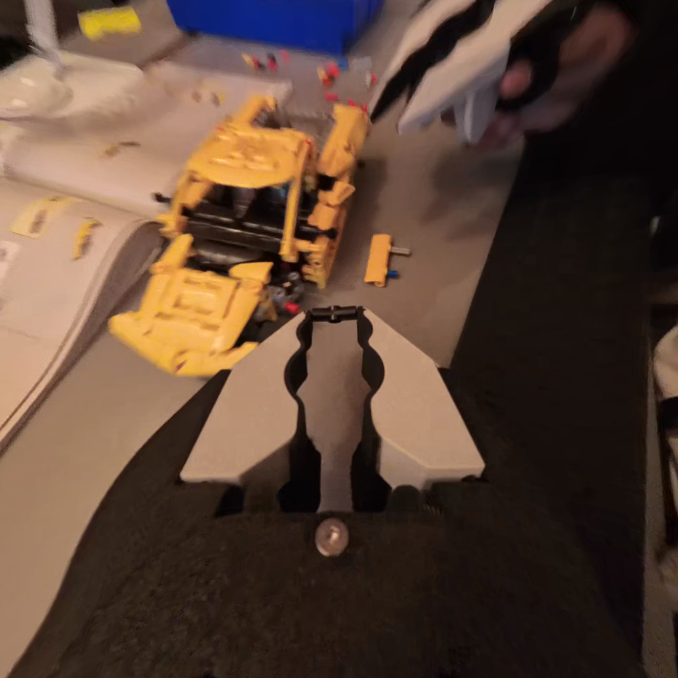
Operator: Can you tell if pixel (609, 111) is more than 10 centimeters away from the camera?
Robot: yes
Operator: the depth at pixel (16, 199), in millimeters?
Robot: 223 millimeters
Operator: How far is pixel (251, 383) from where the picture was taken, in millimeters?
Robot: 88 millimeters
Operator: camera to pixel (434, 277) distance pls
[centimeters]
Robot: 22.3 centimeters
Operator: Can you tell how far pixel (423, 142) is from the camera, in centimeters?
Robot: 30.1 centimeters
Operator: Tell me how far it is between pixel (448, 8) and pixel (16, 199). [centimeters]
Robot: 33.5 centimeters
